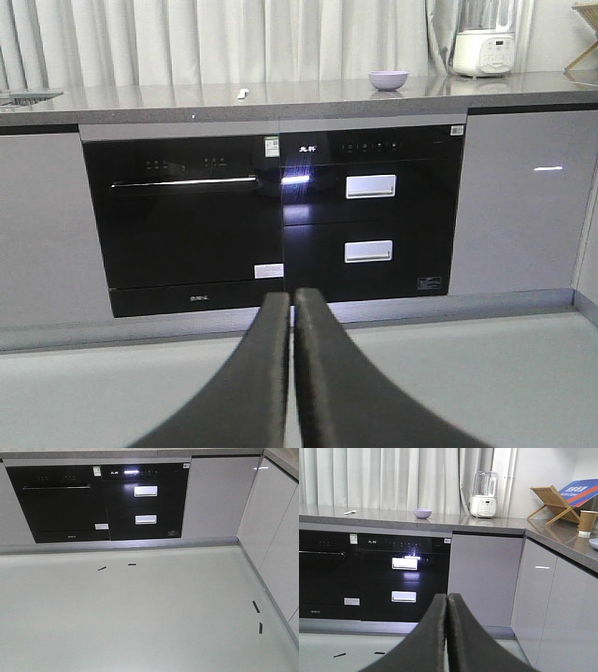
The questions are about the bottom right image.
Input: What is the length of the white blender at (x=485, y=494) at its widest or tallest, whichever is longer? Answer in cm.
Output: At its longest, the white blender at (x=485, y=494) measures roughly 33 centimetres.
Input: How far from the camera would you say the white blender at (x=485, y=494) is? Answer in cm.
Output: Along the camera's viewing axis, the white blender at (x=485, y=494) is 175 centimetres out.
Input: In this picture, how far from the camera is the cup at (x=587, y=522)? Answer in cm.
Output: Relative to the camera, the cup at (x=587, y=522) sits at a depth of 119 centimetres.
Input: Judging by the image, how wide do you think the white blender at (x=485, y=494) is? Answer in cm.
Output: Measured across, the white blender at (x=485, y=494) comes to 18 centimetres.
Input: Straight-line distance, the cup at (x=587, y=522) to the white blender at (x=485, y=494)? Answer in cm.
Output: From the cup at (x=587, y=522) to the white blender at (x=485, y=494) it is 76 centimetres.
